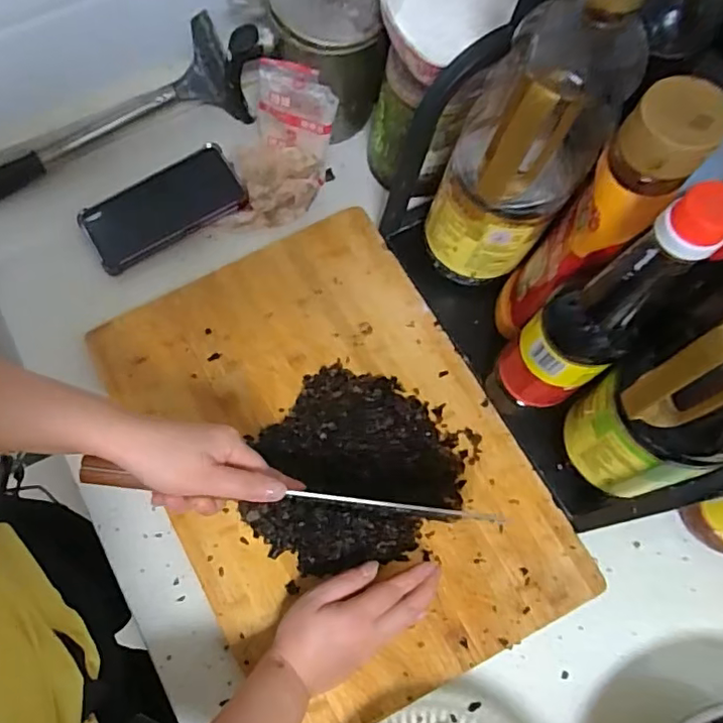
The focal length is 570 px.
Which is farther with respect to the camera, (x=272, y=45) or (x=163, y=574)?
(x=272, y=45)

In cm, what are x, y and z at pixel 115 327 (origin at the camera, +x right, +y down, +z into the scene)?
(-24.4, -3.1, 54.0)

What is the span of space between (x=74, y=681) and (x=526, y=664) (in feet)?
1.21

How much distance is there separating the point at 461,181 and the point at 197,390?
28.6 centimetres

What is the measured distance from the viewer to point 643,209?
0.41 meters

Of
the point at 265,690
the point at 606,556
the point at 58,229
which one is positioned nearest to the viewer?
the point at 265,690

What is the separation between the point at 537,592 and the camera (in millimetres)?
483

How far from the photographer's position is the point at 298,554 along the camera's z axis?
1.531 feet

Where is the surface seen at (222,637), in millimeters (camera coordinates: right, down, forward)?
(-120, 240, 443)

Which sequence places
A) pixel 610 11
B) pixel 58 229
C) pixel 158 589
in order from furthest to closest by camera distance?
pixel 58 229
pixel 158 589
pixel 610 11

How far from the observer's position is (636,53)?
43.1 centimetres

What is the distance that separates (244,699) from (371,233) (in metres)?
0.46

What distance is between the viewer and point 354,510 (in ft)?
1.56

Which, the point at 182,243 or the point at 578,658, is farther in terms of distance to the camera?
the point at 182,243

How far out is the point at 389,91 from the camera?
59.0 centimetres

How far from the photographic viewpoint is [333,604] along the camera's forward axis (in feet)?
1.34

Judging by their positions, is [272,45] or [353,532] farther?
[272,45]

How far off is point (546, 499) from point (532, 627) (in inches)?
4.39

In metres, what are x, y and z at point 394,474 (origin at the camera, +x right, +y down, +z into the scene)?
(0.026, 0.103, 0.498)

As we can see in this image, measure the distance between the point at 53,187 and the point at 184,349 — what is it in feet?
0.82

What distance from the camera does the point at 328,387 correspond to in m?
0.53

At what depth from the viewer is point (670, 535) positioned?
53.9cm

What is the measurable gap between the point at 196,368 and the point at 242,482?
19.8 centimetres
